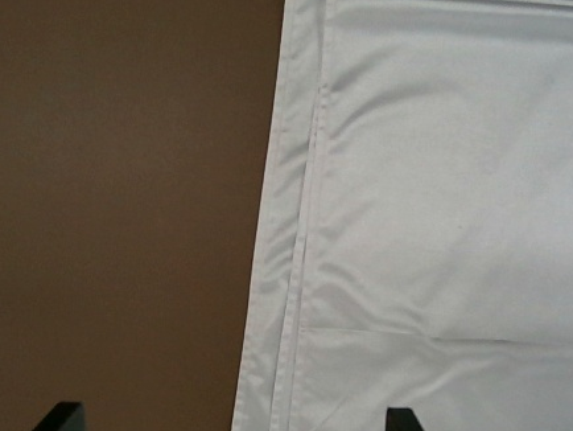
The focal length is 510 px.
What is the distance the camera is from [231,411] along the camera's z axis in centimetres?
57.1

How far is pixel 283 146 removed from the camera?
555 mm

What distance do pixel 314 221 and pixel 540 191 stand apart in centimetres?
23.9

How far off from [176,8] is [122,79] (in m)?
0.096

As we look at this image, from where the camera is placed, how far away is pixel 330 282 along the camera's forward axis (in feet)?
1.831

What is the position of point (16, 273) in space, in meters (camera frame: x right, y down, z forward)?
(-0.310, 0.066, 0.572)

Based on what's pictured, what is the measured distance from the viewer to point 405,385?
1.840 feet

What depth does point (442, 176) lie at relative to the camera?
550 millimetres

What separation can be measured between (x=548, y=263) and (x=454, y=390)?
17.0cm

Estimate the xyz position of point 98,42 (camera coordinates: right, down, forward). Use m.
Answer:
(-0.206, -0.188, 0.558)

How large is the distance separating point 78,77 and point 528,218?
20.09 inches

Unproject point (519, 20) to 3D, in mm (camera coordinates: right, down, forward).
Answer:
(239, -200, 540)

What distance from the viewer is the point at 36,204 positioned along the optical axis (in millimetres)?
569

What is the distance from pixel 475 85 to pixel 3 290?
1.869 feet

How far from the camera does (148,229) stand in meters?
0.566

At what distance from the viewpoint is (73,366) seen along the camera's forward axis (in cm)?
57.5

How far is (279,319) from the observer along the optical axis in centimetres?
56.3

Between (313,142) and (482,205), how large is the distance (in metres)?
0.192
